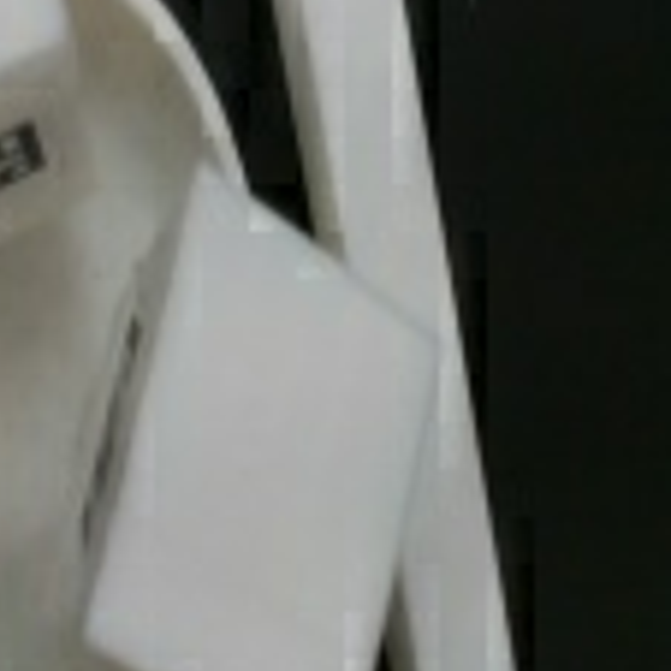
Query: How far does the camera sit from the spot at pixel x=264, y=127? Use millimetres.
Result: 212
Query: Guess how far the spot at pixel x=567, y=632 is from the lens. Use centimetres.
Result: 24.2
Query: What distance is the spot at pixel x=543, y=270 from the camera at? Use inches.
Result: 9.1
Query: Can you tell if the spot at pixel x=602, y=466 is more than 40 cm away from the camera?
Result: Nope
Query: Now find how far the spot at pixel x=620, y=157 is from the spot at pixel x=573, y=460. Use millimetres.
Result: 44
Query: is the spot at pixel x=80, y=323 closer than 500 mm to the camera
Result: Yep
